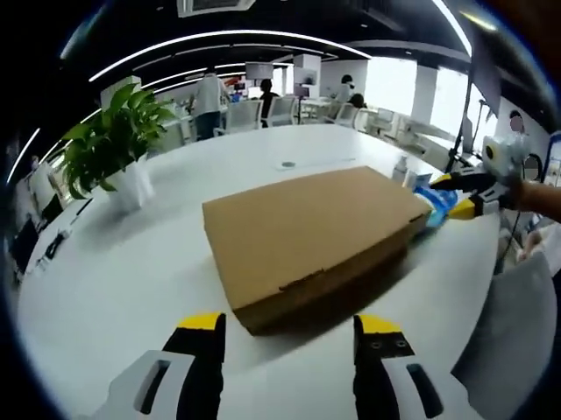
Prompt: Distance from camera: which is greater, the surface at (349, 383) or the surface at (220, 96)?
[1] the surface at (220, 96)
[2] the surface at (349, 383)
Response: 1

Prompt: Figure out whether the surface at (379, 111) or the surface at (140, 207) is nearer the camera.
[1] the surface at (379, 111)
[2] the surface at (140, 207)
Response: 2

Prompt: The surface at (176, 143) is how far from the surface at (140, 207)?
[1] 1.39 m
[2] 2.76 m
[3] 10.98 m
[4] 5.51 m
Response: 2

